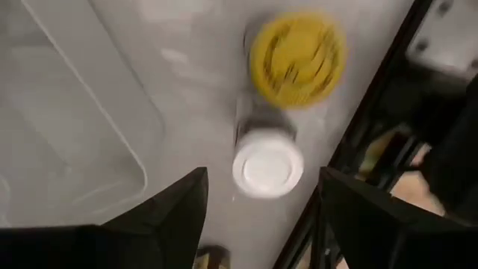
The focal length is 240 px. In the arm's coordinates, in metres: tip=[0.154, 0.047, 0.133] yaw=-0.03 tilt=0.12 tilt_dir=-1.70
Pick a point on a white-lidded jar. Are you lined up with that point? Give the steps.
White-lidded jar: pixel (267, 164)
Going straight down, the gripper lands at: (261, 135)
Gap right in the picture ≈ 0.004 m
Gap up in the picture ≈ -0.017 m
Picture right, in the arm's axes = (cos(yaw), sin(yaw)) = (cos(-0.03), sin(-0.03)) = (1.000, -0.030)
Picture up, in the arm's axes = (-sin(yaw), cos(yaw)) = (0.030, 1.000)
Move = gap right × picture right + gap up × picture up = 0.004 × (1.000, -0.030) + (-0.017) × (0.030, 1.000) = (0.003, -0.017) m
Goal = tip + move = (0.154, 0.047) + (0.003, -0.017) = (0.157, 0.030) m
Length of the move = √(0.003² + (-0.017)²) = 0.017 m
Lined up (within 0.02 m)? 0.017 < 0.02, so yes
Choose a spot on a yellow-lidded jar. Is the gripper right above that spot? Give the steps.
Yellow-lidded jar: pixel (297, 48)
Going straight down, the gripper lands at: (261, 135)
Gap right in the picture ≈ 0.016 m
Gap up in the picture ≈ 0.049 m
Picture right, in the arm's axes = (cos(yaw), sin(yaw)) = (cos(-0.03), sin(-0.03)) = (1.000, -0.030)
Picture up, in the arm's axes = (-sin(yaw), cos(yaw)) = (0.030, 1.000)
Move = gap right × picture right + gap up × picture up = 0.016 × (1.000, -0.030) + 0.049 × (0.030, 1.000) = (0.017, 0.049) m
Goal = tip + move = (0.154, 0.047) + (0.017, 0.049) = (0.171, 0.096) m
Length of the move = √(0.017² + 0.049²) = 0.052 m
Lined up (within 0.02 m)? 0.052 ≥ 0.02, so no
